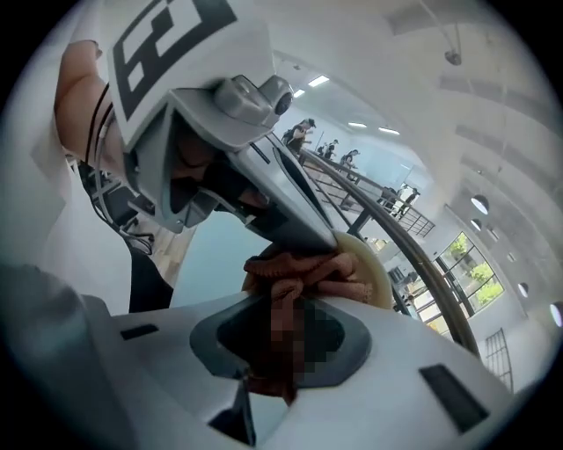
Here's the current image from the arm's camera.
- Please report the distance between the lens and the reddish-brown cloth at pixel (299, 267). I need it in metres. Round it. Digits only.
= 0.11
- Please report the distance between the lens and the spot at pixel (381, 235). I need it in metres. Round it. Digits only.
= 3.45
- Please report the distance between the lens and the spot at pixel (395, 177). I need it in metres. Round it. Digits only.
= 4.07
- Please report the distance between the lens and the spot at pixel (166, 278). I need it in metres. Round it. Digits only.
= 0.91
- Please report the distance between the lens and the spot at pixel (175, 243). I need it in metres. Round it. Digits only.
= 1.16
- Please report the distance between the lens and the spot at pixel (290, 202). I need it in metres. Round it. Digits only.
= 0.09
